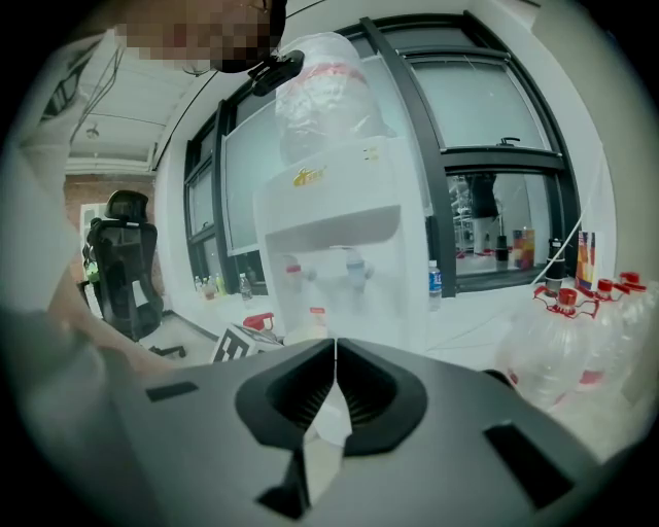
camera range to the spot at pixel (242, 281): 88.4 centimetres
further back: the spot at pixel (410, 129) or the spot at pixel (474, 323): the spot at pixel (410, 129)
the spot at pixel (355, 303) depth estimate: 26.9 centimetres
